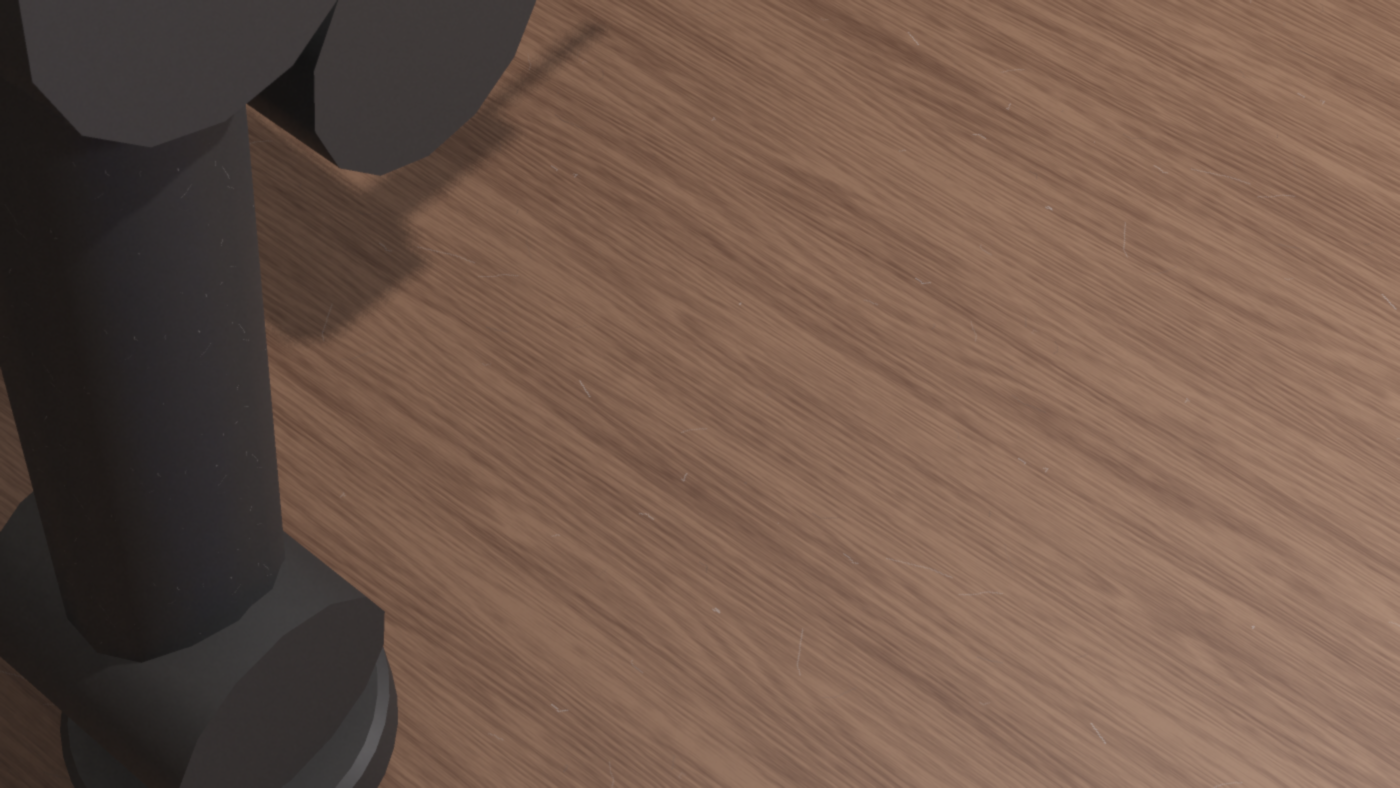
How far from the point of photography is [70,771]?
68.1 centimetres

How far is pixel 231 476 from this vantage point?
53.2 cm

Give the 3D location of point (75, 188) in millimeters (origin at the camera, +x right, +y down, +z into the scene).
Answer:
(-148, -49, 421)

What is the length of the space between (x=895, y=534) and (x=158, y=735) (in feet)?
1.082

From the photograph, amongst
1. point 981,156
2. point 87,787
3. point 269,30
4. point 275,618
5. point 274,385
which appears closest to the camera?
point 269,30

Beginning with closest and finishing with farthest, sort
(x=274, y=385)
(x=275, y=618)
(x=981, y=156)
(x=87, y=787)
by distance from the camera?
(x=275, y=618) → (x=87, y=787) → (x=274, y=385) → (x=981, y=156)

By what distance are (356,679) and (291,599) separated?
69 mm

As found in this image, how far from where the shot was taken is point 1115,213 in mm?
869

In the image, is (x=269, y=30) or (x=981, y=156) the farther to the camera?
(x=981, y=156)

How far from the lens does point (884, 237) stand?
860 mm

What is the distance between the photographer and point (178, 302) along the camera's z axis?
18.23 inches

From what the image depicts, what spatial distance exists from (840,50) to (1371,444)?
0.328 metres

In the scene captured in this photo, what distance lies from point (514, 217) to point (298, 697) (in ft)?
1.026

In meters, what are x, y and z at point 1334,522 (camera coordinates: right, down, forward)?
(0.279, 0.057, 0.782)

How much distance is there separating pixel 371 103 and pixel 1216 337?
0.468 metres

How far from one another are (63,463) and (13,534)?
0.115 metres

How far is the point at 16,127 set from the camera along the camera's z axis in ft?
1.333

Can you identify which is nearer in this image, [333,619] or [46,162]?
[46,162]

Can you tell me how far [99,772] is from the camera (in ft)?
2.225

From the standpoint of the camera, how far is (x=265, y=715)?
0.607 m

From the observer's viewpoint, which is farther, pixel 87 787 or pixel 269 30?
pixel 87 787

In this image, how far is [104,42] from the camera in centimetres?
36.3

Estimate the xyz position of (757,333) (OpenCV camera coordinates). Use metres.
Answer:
(0.027, -0.028, 0.829)
